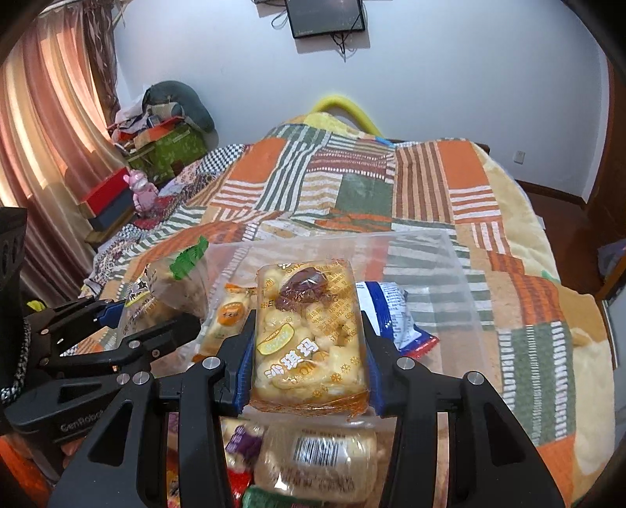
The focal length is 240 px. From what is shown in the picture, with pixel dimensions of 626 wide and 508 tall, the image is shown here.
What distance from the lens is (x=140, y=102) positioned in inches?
44.32

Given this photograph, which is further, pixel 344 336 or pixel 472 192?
pixel 472 192

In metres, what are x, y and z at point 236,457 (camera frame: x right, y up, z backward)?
(-0.049, -0.139, -0.122)

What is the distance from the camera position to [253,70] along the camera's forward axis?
3.724 ft

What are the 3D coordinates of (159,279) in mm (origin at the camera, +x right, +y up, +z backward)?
(-82, -11, -117)

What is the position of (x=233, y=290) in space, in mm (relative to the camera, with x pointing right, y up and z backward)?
(-81, -34, -260)

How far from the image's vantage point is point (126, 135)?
119.6 cm

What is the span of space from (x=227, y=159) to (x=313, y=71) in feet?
2.58

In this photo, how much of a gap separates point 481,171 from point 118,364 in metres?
0.62

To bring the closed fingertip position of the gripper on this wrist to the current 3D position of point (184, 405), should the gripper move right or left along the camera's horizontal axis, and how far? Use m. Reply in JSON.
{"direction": "left", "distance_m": 0.037}

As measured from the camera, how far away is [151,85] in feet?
3.77

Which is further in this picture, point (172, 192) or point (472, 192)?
point (172, 192)

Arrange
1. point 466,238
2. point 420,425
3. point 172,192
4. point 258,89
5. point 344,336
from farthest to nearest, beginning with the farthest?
point 258,89
point 172,192
point 466,238
point 344,336
point 420,425

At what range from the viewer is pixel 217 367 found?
73 millimetres

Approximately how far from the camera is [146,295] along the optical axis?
119mm

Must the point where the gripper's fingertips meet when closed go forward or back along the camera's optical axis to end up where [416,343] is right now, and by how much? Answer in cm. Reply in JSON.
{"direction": "forward", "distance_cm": 2.6}

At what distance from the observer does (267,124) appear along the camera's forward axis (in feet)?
4.64

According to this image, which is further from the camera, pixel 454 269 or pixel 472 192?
pixel 472 192

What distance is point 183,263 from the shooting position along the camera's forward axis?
125mm

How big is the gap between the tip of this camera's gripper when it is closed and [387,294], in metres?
0.08

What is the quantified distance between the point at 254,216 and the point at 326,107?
1160 mm

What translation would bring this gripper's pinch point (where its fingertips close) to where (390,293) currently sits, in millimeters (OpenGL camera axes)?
(64, 10, -48)

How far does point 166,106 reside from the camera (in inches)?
47.58

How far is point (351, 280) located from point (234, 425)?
145mm

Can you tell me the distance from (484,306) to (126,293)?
1.599 feet

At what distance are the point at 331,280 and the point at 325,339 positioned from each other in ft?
0.10

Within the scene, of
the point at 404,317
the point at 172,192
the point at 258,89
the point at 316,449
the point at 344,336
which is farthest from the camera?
the point at 258,89
